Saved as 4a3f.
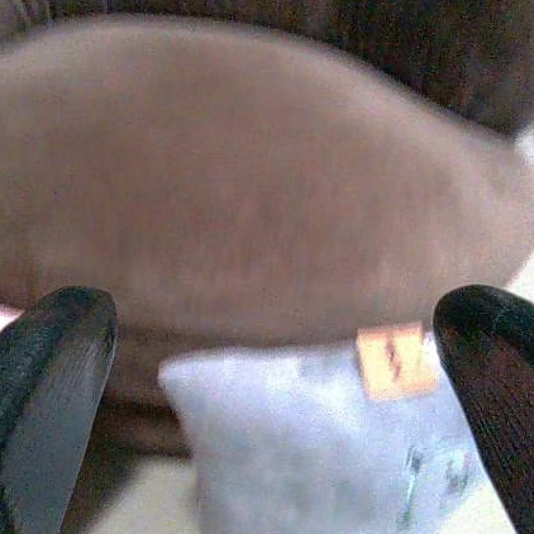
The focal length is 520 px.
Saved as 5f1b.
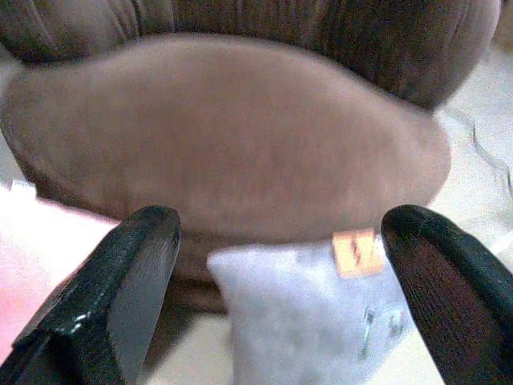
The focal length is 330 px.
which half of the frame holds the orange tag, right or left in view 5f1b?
Right.
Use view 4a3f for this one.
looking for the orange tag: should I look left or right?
Right.
